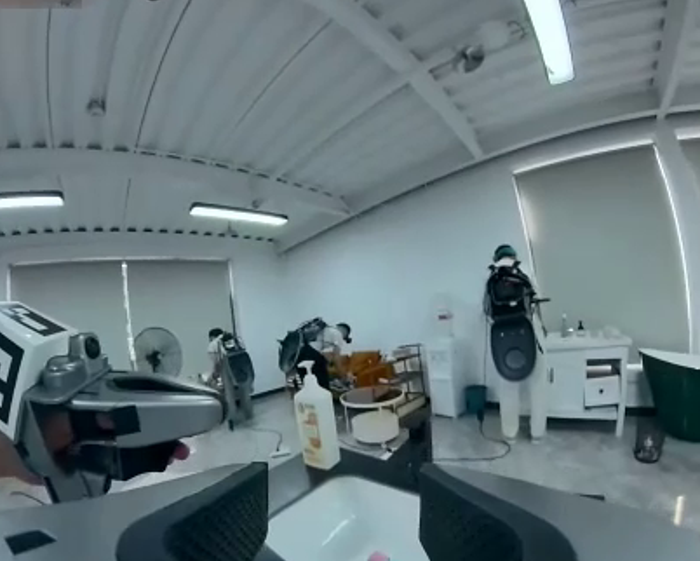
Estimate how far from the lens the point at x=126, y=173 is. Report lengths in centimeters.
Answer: It's roughly 186.5 cm from the lens.
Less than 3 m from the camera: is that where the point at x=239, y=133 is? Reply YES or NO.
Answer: YES
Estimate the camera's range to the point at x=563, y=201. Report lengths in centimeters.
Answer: Looks like 225.7 cm.
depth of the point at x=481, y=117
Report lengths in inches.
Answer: The point at x=481, y=117 sits about 87.9 in away.
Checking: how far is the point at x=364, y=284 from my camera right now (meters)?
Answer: It's 3.782 m away.
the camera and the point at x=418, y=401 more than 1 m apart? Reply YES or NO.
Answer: YES
